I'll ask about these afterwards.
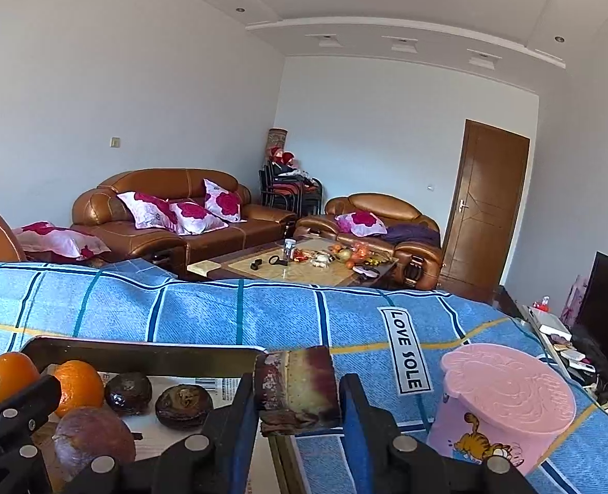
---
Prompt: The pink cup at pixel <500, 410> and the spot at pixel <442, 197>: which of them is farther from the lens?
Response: The spot at pixel <442, 197>

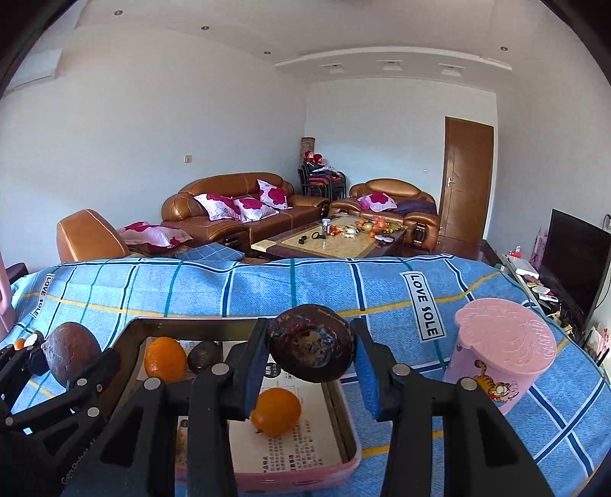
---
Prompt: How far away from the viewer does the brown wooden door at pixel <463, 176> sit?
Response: 3.08 metres

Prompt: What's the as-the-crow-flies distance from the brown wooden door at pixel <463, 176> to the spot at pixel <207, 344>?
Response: 4.22 metres

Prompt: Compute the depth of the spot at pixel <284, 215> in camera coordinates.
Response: 2.61 metres

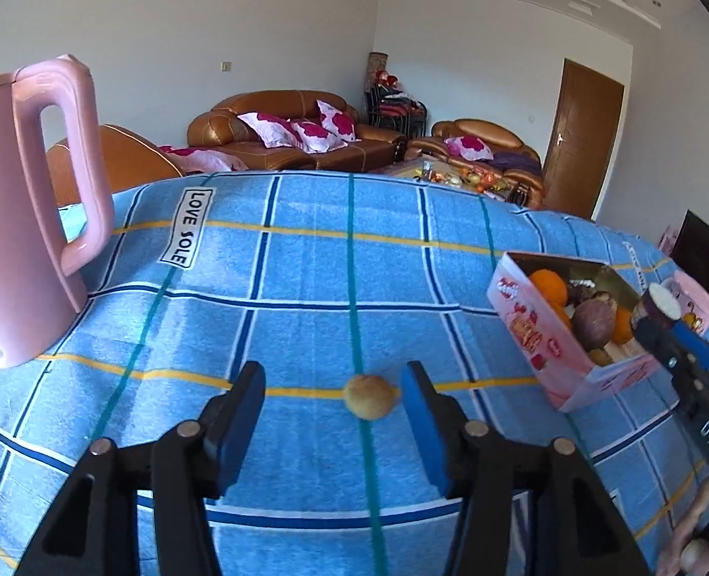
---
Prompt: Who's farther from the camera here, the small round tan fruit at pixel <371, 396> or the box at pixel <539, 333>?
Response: The box

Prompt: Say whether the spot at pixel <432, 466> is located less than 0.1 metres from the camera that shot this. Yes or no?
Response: Yes

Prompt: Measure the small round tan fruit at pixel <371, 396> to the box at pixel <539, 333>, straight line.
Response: 0.15 metres

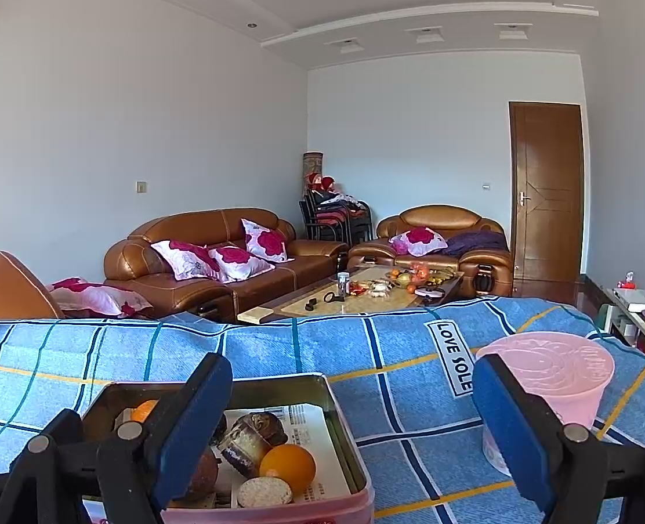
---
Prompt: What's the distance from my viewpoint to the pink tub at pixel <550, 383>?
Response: 0.18 metres

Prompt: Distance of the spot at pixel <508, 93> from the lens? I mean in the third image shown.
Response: 3.05 metres

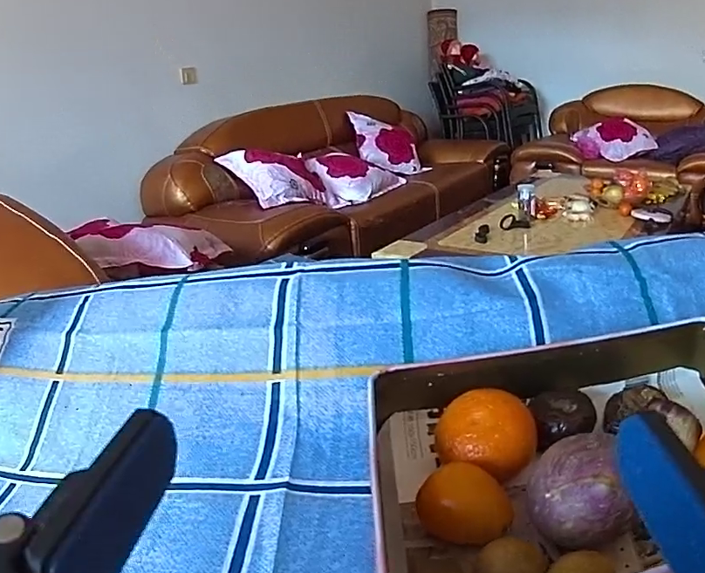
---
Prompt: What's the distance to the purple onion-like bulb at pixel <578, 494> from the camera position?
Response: 0.17 metres

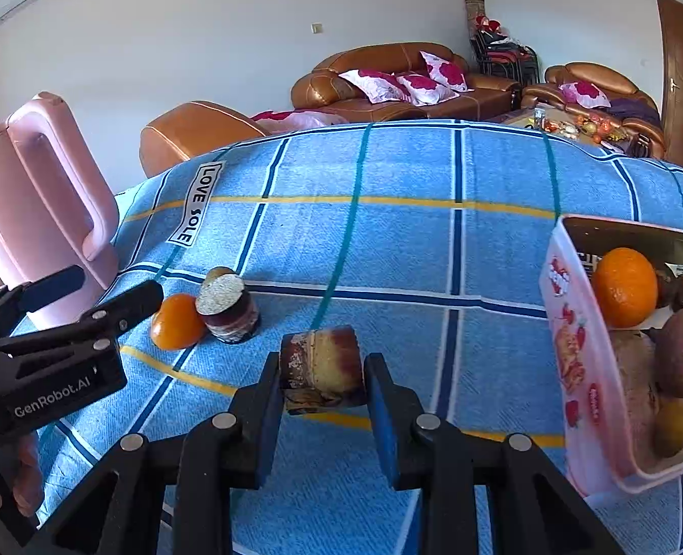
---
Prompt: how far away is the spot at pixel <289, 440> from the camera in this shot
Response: 0.13 metres

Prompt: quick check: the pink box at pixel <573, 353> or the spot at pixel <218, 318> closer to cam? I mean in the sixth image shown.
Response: The pink box at pixel <573, 353>

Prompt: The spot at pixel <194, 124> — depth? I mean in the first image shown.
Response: 3.05 metres

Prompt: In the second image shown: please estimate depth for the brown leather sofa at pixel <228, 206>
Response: 2.10 metres

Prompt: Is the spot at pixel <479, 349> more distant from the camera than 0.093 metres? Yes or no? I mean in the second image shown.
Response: Yes

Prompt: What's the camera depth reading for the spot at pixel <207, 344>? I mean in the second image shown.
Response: 0.20 metres

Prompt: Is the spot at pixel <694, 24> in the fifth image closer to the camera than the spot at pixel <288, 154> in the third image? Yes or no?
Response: No

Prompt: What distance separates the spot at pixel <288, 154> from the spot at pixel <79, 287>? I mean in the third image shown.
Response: 1.84 metres

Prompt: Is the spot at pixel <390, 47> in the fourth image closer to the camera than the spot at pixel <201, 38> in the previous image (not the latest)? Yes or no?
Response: No

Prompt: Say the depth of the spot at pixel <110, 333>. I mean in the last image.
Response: 0.11 metres

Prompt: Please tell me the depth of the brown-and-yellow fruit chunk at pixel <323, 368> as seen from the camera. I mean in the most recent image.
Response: 0.10 metres

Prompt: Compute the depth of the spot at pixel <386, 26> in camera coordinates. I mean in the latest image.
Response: 2.21 metres

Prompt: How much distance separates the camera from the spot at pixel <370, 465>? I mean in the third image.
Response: 0.14 metres

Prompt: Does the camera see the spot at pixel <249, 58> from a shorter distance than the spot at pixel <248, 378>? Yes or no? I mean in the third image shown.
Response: No

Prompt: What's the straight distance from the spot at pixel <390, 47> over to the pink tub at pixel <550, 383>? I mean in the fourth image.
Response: 4.43 metres

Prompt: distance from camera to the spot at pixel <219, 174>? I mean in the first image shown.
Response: 3.26 metres

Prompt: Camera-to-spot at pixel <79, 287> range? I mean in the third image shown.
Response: 0.19 metres

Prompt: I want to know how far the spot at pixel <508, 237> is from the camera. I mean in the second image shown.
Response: 2.33 metres

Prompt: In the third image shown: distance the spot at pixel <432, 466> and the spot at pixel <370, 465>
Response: 0.08 metres

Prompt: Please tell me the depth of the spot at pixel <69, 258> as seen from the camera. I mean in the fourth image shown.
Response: 2.01 metres

